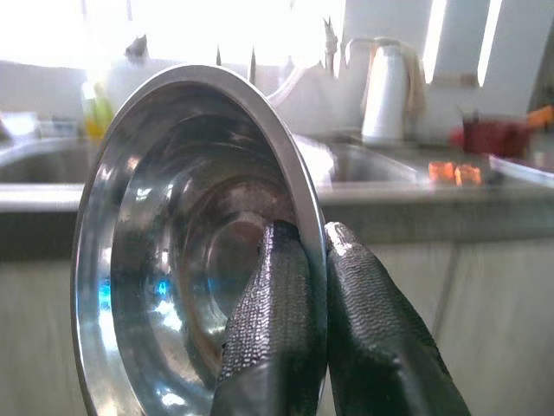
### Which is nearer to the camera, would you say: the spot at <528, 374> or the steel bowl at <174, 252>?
The steel bowl at <174, 252>

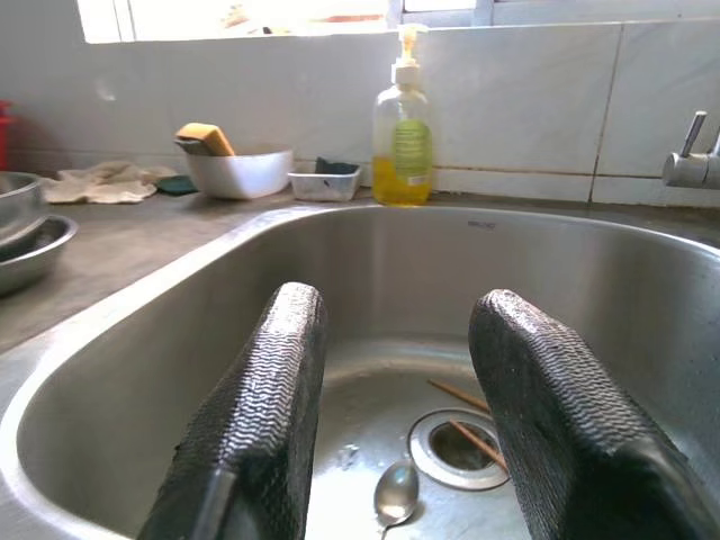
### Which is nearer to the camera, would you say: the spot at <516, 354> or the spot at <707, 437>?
The spot at <516, 354>

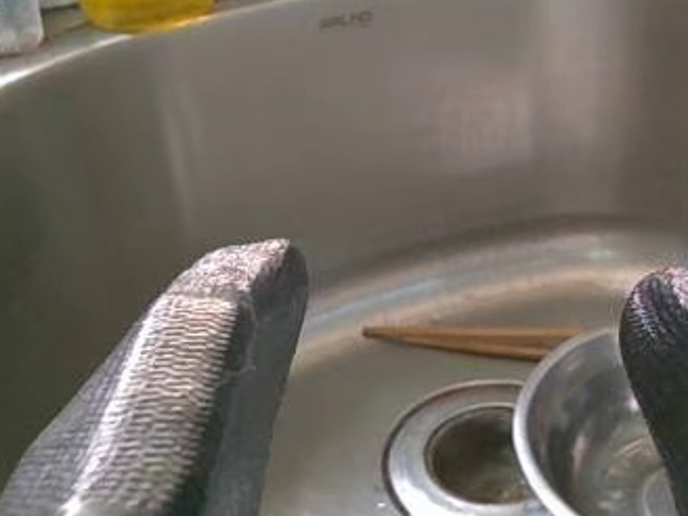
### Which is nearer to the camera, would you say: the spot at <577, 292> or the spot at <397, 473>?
The spot at <397, 473>

